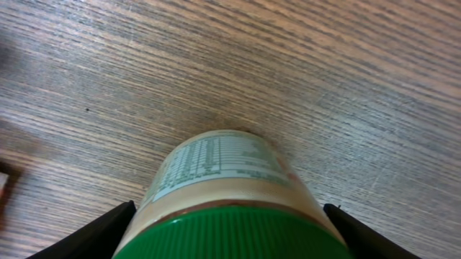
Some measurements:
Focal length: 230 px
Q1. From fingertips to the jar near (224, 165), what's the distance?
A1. 30 mm

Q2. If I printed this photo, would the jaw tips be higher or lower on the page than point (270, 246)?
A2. higher

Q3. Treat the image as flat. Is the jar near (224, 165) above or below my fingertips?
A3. above

